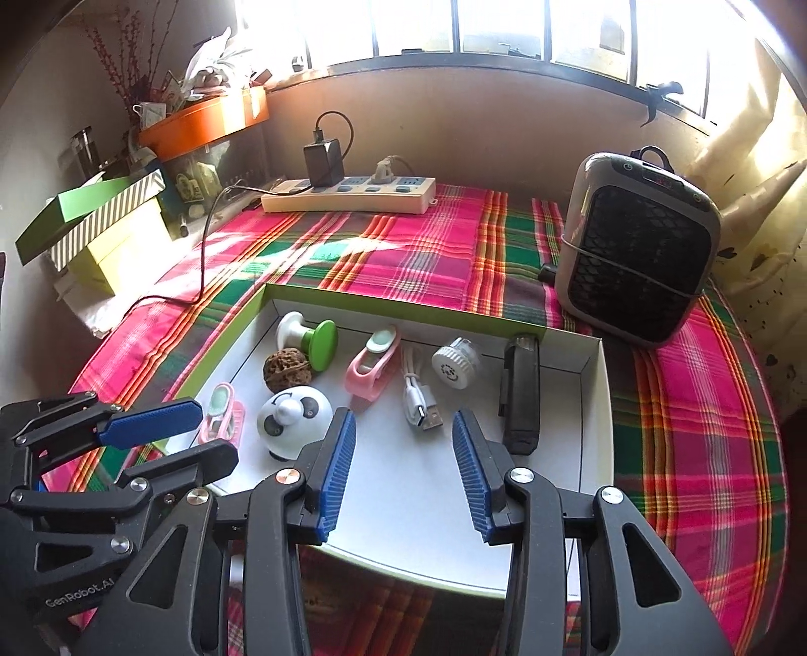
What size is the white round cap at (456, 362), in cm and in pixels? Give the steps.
True size ≈ 2.6 cm
Opposite edges: (445, 345), (470, 383)
Size in pixels = √((470 - 445)² + (383 - 345)²) = 45 px
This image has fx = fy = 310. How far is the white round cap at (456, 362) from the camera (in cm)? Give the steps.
Depth = focal length · true size / size in pixels = 310 · 2.6 / 45 = 17.9 cm
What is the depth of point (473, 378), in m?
0.176
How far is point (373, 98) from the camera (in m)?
0.407
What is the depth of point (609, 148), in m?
0.321
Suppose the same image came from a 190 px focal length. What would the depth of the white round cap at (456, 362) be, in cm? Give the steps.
Depth = focal length · true size / size in pixels = 190 · 2.6 / 45 = 11.0 cm
